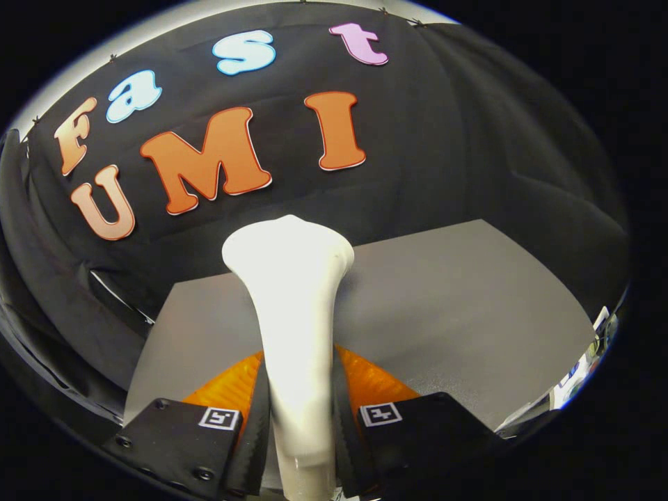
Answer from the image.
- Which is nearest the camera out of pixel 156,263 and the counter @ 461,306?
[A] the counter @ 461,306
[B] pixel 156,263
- [A] the counter @ 461,306
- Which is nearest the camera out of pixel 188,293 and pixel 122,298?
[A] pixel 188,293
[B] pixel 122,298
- [A] pixel 188,293
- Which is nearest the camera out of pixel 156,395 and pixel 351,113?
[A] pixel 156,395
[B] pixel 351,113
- [A] pixel 156,395
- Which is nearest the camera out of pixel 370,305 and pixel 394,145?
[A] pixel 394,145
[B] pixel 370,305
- [B] pixel 370,305
